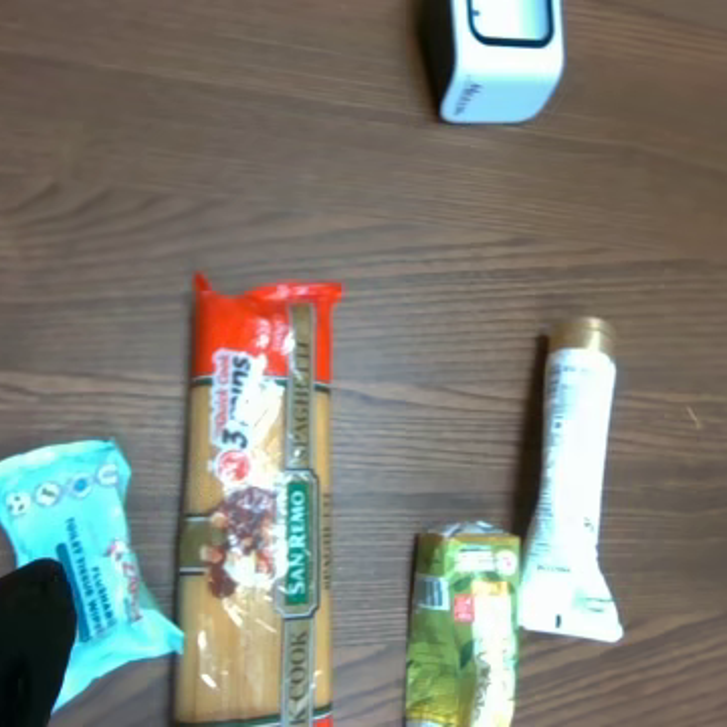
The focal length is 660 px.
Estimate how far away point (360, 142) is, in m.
0.481
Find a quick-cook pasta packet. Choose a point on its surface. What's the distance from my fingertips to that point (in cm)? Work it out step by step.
Where the fingertips would meet: at (401, 597), depth ≈ 9.5 cm
Quick-cook pasta packet: at (255, 669), depth ≈ 34.0 cm
Ahead = object depth − fingertip depth = 34.0 − 9.5 = 24.5 cm
Right of the fingertips ≈ -7.9 cm
Down from the fingertips ≈ 12.5 cm
Distance = √(ahead² + right² + down²) = √(24.5² + (-7.9)² + 12.5²) = 28.6 cm
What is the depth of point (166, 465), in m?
0.383
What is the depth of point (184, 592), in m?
0.346
